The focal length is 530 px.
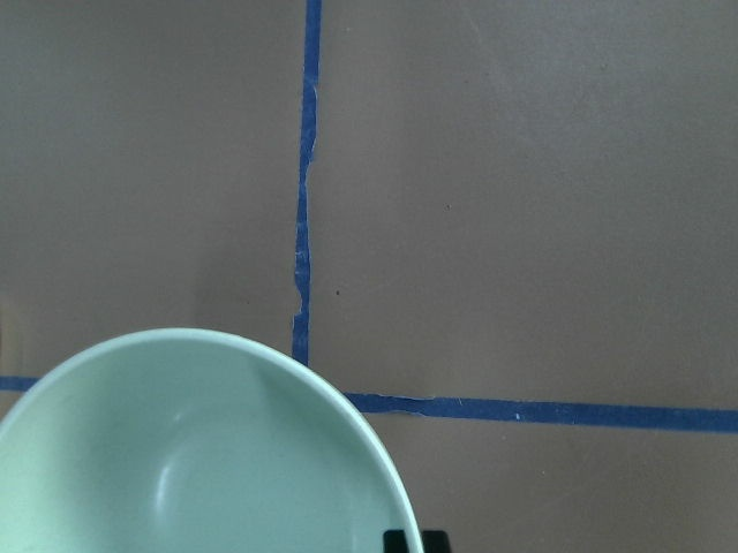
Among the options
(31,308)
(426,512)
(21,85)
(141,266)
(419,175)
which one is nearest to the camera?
(426,512)

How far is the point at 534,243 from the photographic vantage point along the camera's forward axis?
261mm

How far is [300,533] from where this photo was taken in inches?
7.20

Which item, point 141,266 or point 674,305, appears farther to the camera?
point 141,266

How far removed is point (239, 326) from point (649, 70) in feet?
0.817

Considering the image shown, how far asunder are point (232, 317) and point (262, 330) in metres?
0.021

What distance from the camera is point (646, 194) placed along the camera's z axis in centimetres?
24.8

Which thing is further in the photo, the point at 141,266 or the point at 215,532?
the point at 141,266

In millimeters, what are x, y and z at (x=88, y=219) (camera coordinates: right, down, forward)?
(-184, -36, 348)

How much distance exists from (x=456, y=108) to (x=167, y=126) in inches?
7.15

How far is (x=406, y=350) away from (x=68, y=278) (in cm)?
23.1

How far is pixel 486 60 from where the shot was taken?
0.278 metres

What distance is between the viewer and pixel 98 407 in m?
0.179

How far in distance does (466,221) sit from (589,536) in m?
0.157

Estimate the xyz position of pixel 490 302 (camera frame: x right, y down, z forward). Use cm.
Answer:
(6.0, 1.4, 26.4)

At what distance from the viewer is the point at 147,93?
34.4 cm

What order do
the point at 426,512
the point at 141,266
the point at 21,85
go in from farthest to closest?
1. the point at 21,85
2. the point at 141,266
3. the point at 426,512

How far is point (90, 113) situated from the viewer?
35.7 cm

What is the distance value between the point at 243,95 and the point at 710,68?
9.68 inches

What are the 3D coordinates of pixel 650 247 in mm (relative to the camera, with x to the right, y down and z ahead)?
(129, -13, 245)

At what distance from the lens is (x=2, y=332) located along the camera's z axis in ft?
1.182

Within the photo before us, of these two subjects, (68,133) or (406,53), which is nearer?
(406,53)

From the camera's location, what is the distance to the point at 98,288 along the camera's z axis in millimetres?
339
